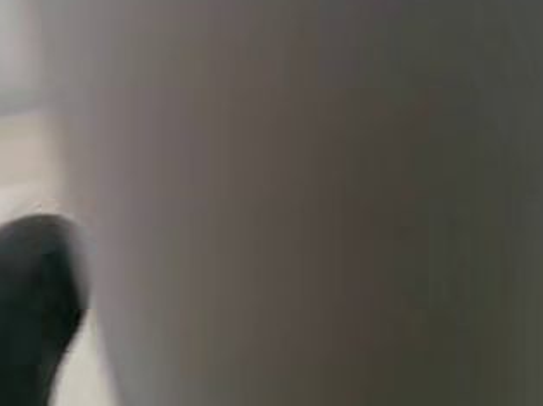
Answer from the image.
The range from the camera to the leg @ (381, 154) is 60 mm.
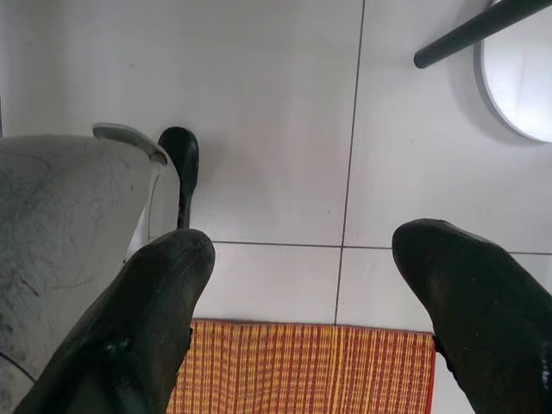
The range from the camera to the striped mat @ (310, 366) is 663 mm.
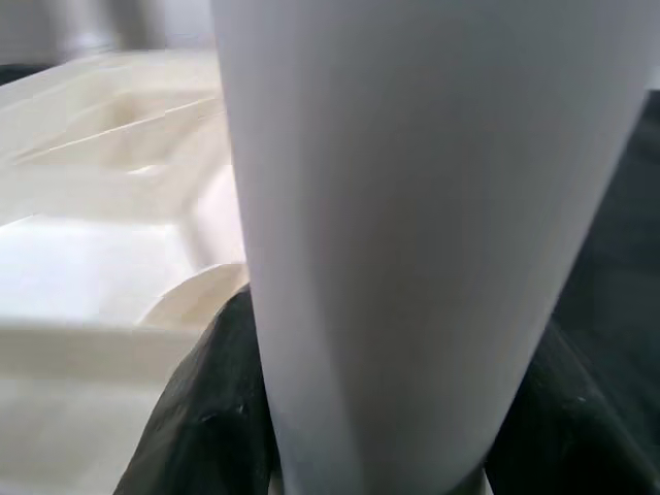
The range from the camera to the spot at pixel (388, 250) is 54 mm.
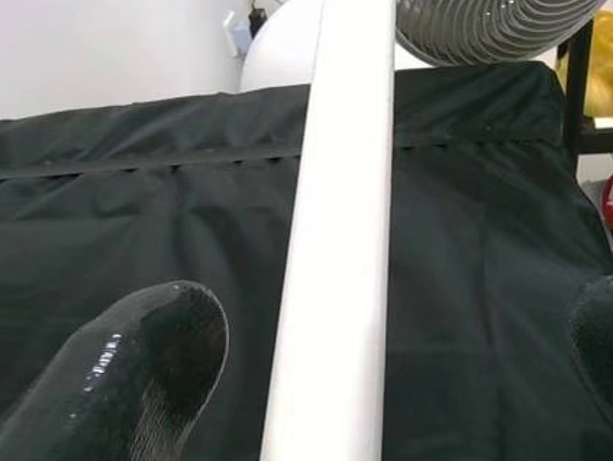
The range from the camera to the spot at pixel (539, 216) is 337 mm.
